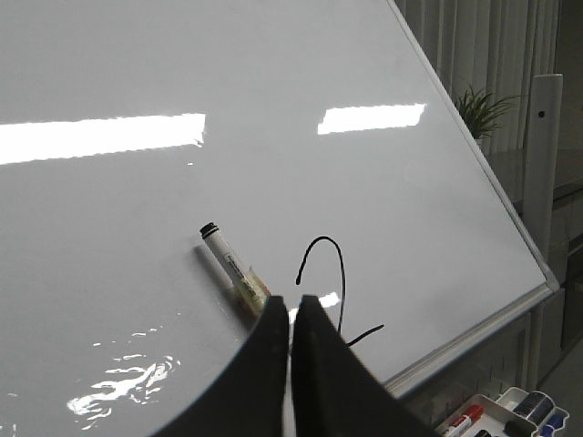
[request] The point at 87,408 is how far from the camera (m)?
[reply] 0.276 m.
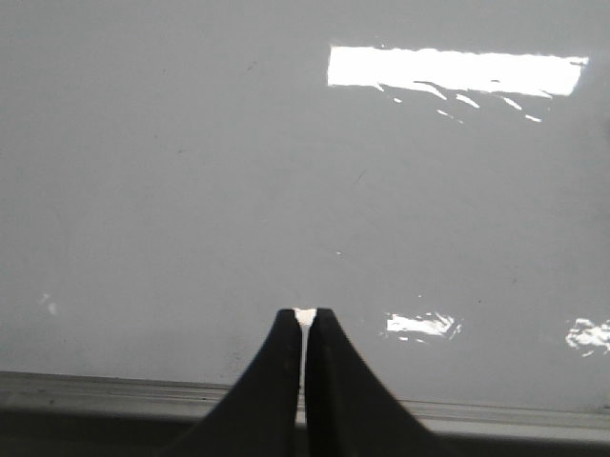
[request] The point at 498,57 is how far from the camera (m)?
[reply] 0.318 m.
